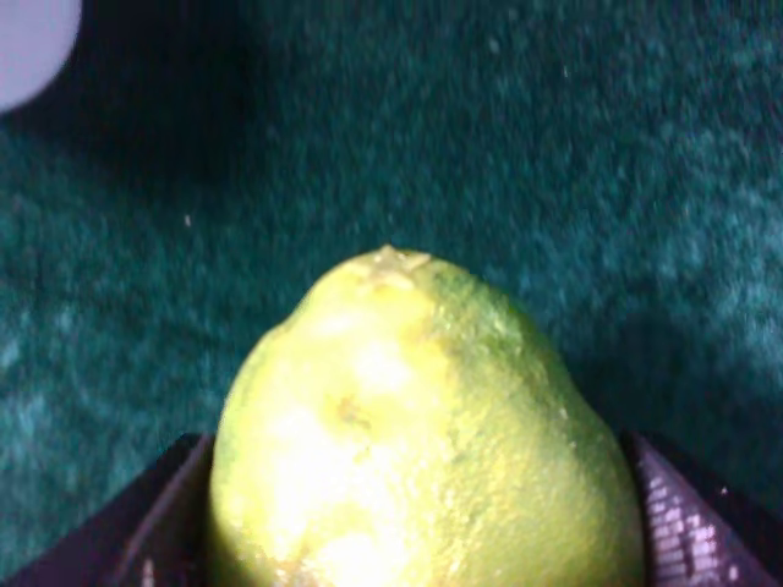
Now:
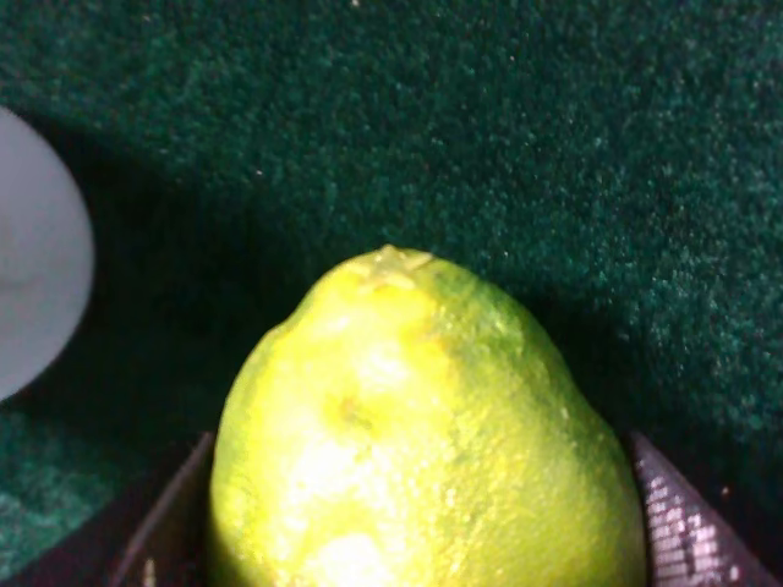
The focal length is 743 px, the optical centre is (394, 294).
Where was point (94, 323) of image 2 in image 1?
[88, 71]
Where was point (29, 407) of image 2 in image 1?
[44, 142]
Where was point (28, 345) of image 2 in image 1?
[35, 60]
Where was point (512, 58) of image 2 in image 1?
out of view
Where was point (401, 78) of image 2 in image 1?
out of view
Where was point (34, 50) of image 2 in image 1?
out of view
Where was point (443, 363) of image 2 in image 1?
moved
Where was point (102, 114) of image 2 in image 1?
out of view
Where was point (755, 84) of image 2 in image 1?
out of view
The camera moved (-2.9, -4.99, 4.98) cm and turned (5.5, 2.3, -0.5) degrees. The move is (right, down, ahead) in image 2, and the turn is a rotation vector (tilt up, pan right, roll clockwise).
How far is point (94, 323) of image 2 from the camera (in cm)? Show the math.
In image 1: (88, 71)
Lens distortion: small
Without the rotation = (88, 71) rotated by (-5.5, -2.3, 0.5) degrees = (62, 141)
Disparity in y = 141 - 323 = -182 px
Pixels from centre = 141 - 294 = -153 px
Depth = (focal length * move down - pixels from centre * move ahead) / disparity = (743 * (-4.99) - (-153) * 4.98) / (-182) = (-3707.57 - (-761.94)) / (-182) = -2945.63 / (-182) = 16.2 cm
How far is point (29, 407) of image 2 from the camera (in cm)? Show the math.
In image 1: (44, 142)
Lens distortion: small
Without the rotation = (44, 142) rotated by (-5.5, -2.3, 0.5) degrees = (14, 210)
Disparity in y = 210 - 407 = -197 px
Pixels from centre = 210 - 294 = -84 px
Depth = (focal length * move down - pixels from centre * move ahead) / disparity = (743 * (-4.99) - (-84) * 4.98) / (-197) = (-3707.57 - (-418.32)) / (-197) = -3289.25 / (-197) = 16.7 cm
